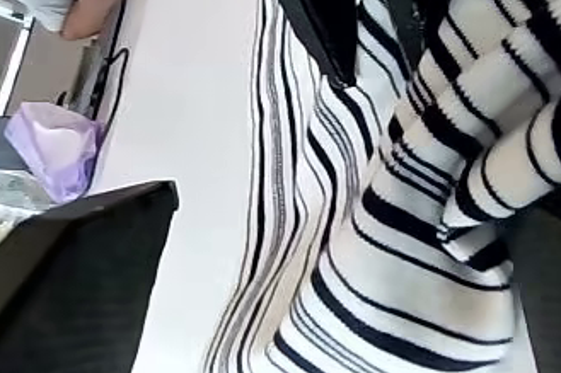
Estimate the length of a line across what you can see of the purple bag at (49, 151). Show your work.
Actual size ≈ 9.0 cm
Opposite edges: (37, 178), (69, 110)
Size in pixels = √((69 − 37)² + (178 − 110)²) = 75 px
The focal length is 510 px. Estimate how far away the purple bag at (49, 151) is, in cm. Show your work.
Depth = focal length × actual size ÷ size in pixels = 510 × 9.0 ÷ 75 = 61.2 cm
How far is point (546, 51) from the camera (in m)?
0.081
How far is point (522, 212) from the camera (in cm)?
8.6
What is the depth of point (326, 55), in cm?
13.8
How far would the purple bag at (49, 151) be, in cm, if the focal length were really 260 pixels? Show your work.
Depth = focal length × actual size ÷ size in pixels = 260 × 9.0 ÷ 75 = 31.2 cm
